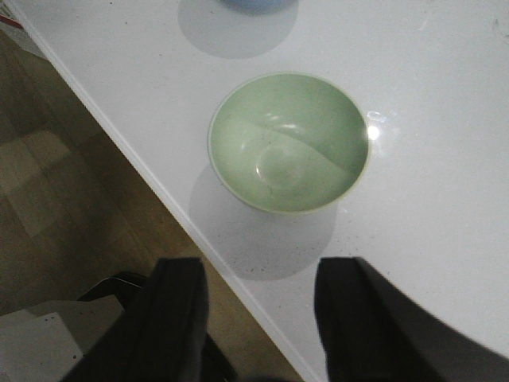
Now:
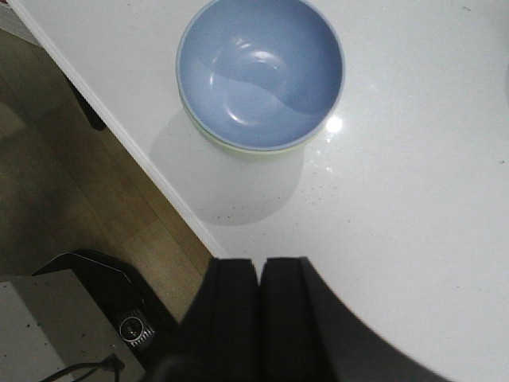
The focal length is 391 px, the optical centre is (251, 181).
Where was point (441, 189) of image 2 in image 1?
[486, 237]
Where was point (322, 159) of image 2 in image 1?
[357, 207]
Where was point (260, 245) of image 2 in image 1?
[296, 301]
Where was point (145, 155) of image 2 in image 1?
[180, 207]
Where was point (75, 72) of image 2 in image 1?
[114, 127]
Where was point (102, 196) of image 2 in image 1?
[142, 219]
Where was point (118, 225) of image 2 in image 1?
[158, 247]
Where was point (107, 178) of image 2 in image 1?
[147, 201]
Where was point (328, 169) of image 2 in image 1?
[363, 217]
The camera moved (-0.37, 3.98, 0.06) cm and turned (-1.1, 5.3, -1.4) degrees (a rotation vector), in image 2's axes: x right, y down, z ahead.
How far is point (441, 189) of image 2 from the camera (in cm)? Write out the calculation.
Same point in image 1: (486, 237)
Lens distortion: small
Without the rotation = (486, 237) rotated by (1.1, -5.3, 1.4) degrees = (437, 232)
Parallax in y = 232 - 189 = 43 px
Pixels from centre = 232 - 181 = 51 px
Depth = (focal length · move down - pixels from centre · move ahead) / parallax = (391 · 3.98 - 51 · 0.06) / 43 = (1556.18 - 3.06) / 43 = 1553.12 / 43 = 36.1 cm
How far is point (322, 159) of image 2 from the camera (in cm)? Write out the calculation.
Same point in image 1: (357, 207)
Lens distortion: small
Without the rotation = (357, 207) rotated by (1.1, -5.3, 1.4) degrees = (318, 201)
Parallax in y = 201 - 159 = 42 px
Pixels from centre = 201 - 181 = 20 px
Depth = (focal length · move down - pixels from centre · move ahead) / parallax = (391 · 3.98 - 20 · 0.06) / 42 = (1556.18 - 1.2) / 42 = 1554.98 / 42 = 37.0 cm
